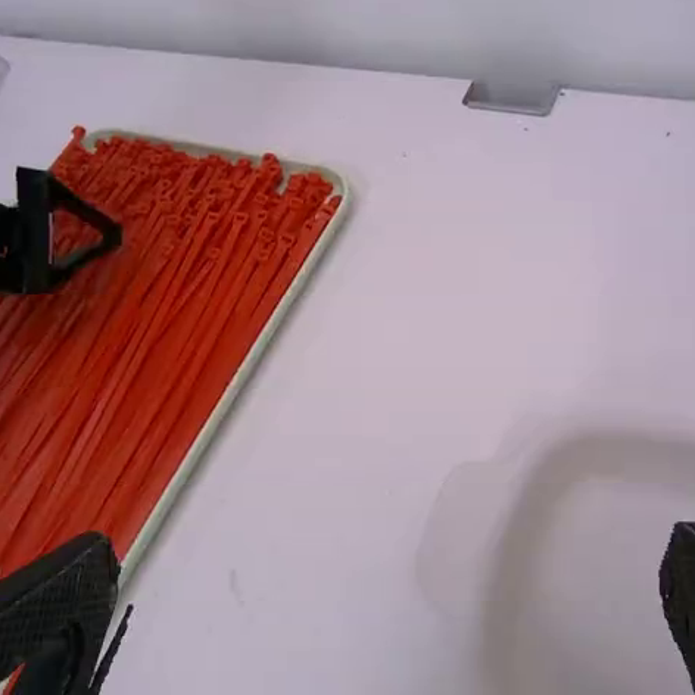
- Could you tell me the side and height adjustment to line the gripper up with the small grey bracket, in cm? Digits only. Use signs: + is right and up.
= +6.9, +5.6
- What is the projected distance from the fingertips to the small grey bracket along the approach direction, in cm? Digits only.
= 39.3
